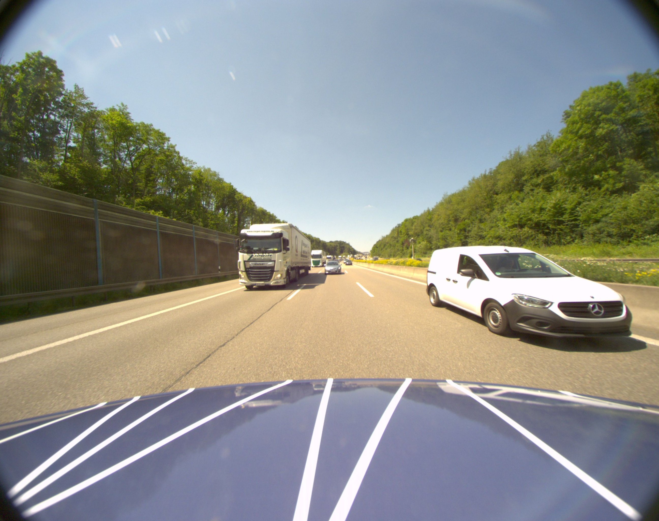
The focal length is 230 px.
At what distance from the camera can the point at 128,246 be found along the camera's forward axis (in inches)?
523

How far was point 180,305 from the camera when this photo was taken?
9.46m

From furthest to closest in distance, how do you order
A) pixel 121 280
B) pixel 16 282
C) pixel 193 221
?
pixel 193 221 → pixel 121 280 → pixel 16 282

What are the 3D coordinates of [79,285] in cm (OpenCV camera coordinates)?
(-1149, 104, 1059)

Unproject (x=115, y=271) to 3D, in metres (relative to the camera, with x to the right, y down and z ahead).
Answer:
(-11.49, 0.42, 12.37)

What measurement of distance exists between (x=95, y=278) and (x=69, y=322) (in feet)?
17.6

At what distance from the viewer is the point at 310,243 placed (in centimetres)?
2736

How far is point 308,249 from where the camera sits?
25107mm

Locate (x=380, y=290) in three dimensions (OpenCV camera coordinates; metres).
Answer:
(2.53, 1.42, 11.87)

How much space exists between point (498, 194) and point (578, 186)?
26.0 metres

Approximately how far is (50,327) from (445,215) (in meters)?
81.3

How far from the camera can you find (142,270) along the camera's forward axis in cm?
1411

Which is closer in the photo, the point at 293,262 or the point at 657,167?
the point at 293,262

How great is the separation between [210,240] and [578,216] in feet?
153

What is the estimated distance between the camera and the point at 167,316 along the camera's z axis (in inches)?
297

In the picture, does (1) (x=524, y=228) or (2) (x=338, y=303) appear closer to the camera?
(2) (x=338, y=303)

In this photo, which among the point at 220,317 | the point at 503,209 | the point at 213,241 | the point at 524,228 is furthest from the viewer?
the point at 503,209

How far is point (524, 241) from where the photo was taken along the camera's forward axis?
133ft

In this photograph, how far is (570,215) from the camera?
32917 millimetres

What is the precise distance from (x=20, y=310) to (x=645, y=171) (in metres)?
57.0

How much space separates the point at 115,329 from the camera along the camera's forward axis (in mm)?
6132

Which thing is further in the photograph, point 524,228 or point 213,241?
point 524,228

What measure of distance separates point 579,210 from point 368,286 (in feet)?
123
